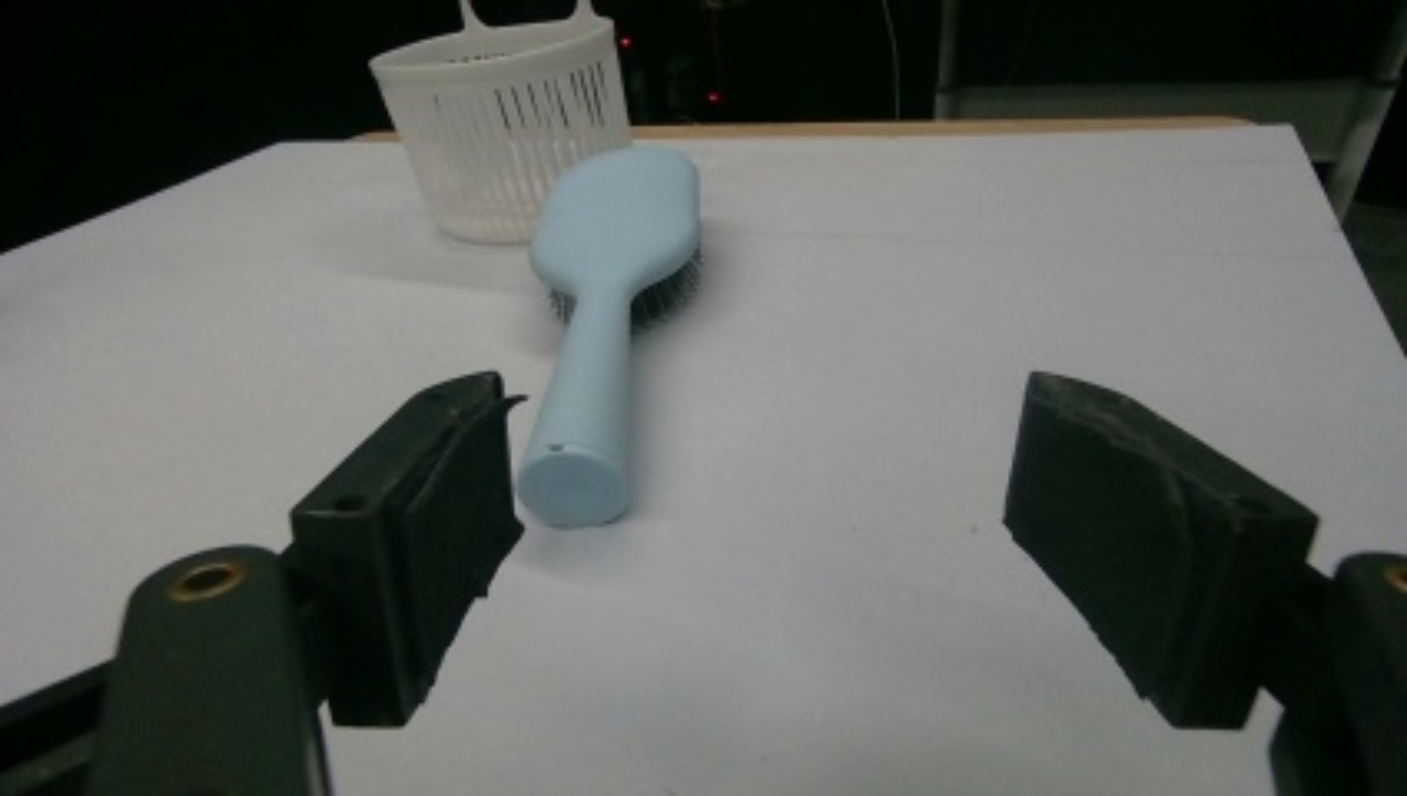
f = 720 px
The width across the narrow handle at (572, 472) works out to 0.026 m.
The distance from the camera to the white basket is 0.340 m.
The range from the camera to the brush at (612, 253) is 0.279 m.
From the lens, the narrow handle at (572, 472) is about 0.192 m away.
